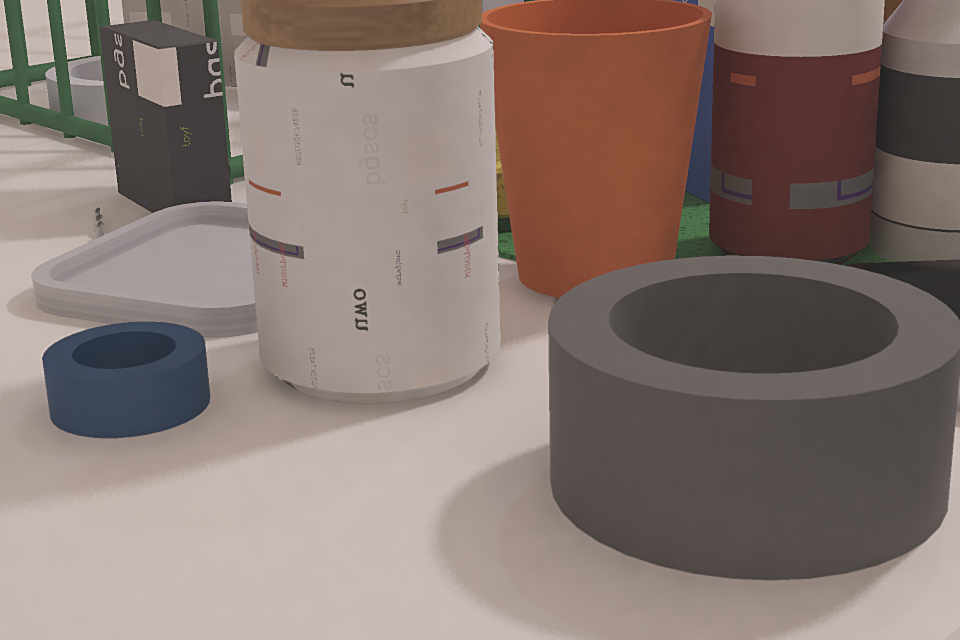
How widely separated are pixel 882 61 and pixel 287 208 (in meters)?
0.25

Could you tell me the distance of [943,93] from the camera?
0.56 m

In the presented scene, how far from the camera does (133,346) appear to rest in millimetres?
496

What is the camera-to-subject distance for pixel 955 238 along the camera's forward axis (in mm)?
574

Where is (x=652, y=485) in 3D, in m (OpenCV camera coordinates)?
(0.042, 0.041, 0.375)

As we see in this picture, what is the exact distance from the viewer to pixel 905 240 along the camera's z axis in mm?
584

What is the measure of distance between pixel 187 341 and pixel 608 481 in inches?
6.43

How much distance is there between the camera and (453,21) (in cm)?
45.1

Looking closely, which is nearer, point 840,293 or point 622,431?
point 622,431

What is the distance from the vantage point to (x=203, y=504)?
42.0 centimetres

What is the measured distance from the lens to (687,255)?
605mm

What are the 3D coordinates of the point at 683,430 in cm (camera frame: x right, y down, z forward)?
(4.9, 2.6, 36.6)

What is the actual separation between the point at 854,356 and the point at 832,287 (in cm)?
2.0

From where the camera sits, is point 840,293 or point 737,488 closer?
point 737,488

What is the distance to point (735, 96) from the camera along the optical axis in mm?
567

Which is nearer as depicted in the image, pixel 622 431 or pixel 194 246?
pixel 622 431
